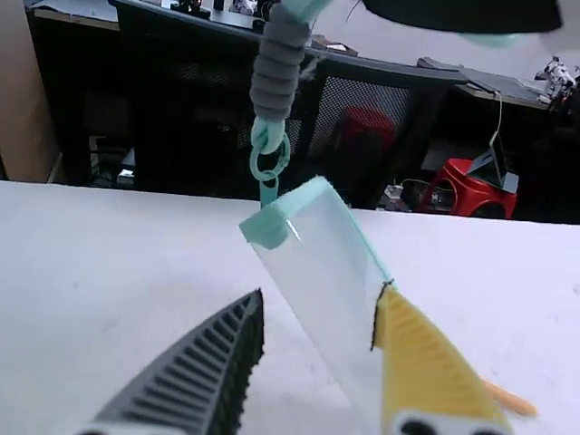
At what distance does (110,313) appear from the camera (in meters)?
0.33

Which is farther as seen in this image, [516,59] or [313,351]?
[516,59]

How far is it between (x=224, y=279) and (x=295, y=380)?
121 mm

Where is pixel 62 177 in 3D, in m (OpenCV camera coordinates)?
(-0.725, -0.131, 1.306)

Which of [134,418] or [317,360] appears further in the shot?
[317,360]

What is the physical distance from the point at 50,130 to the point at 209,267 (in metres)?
1.08

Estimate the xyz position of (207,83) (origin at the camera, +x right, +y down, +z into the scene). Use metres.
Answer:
(-0.108, -0.172, 0.525)

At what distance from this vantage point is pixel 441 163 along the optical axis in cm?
202.1

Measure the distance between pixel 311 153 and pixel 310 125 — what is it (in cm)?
5.7

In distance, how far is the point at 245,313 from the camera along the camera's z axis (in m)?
0.11

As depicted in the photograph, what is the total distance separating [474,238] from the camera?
1.824 ft

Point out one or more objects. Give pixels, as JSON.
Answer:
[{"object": "grey sleeve", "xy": [277, 63]}, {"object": "clear pouch", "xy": [317, 263]}]

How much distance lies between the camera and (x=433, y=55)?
2.04 meters

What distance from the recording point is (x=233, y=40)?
0.47 meters

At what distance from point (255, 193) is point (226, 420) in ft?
1.91

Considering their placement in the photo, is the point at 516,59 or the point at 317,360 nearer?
the point at 317,360

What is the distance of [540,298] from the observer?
46.8 cm

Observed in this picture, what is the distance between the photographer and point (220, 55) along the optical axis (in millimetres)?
489
